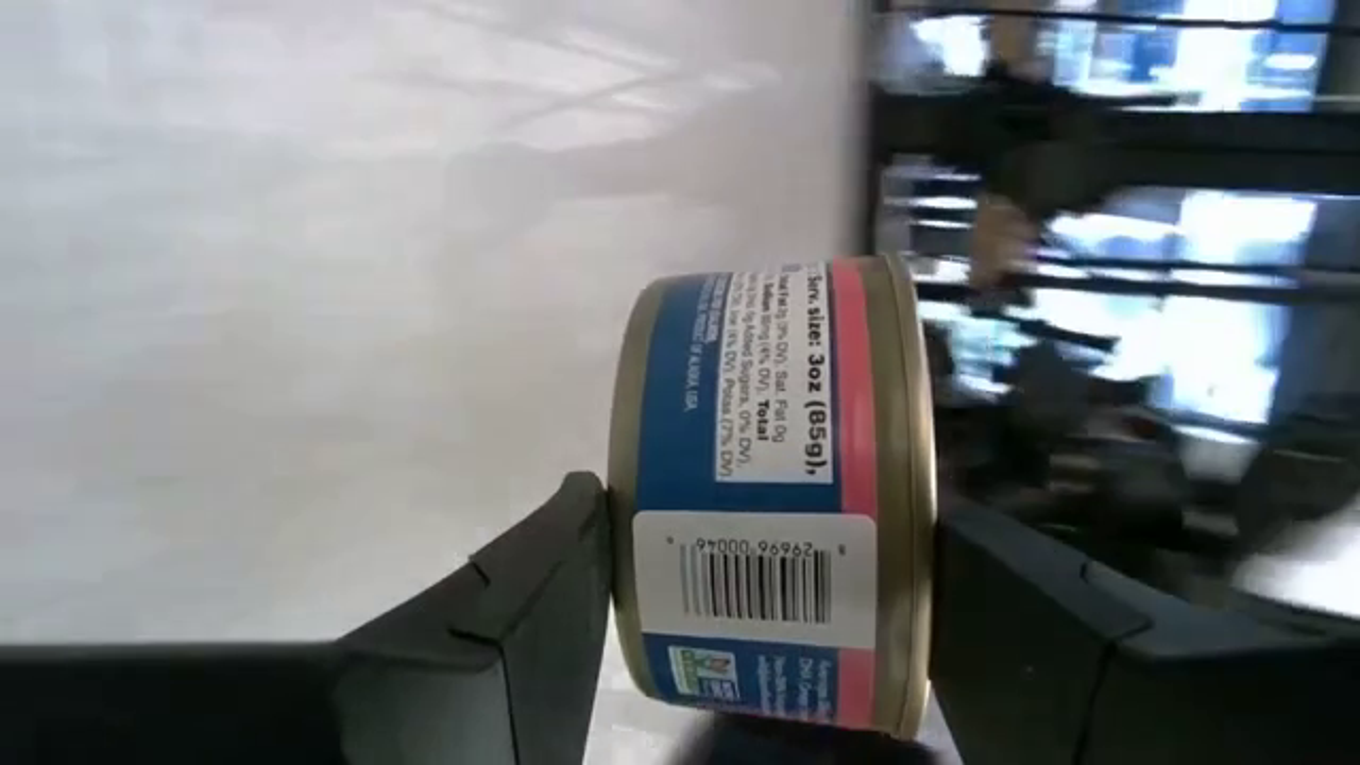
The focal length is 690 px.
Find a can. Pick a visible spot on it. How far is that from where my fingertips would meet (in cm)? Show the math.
Where the fingertips would meet: pixel (749, 509), depth: about 11.0 cm
Can: pixel (772, 432), depth: about 9.0 cm
Ahead = object depth - fingertip depth = 9.0 - 11.0 = -2.0 cm
Right of the fingertips: about 0.1 cm
Down from the fingertips: about -1.3 cm
Straight-line distance = sqrt(ahead^2 + right^2 + down^2) = sqrt((-2.0)^2 + 0.1^2 + (-1.3)^2) = 2.4 cm
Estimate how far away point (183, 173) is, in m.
0.134
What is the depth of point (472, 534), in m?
0.217
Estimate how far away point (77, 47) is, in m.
0.118
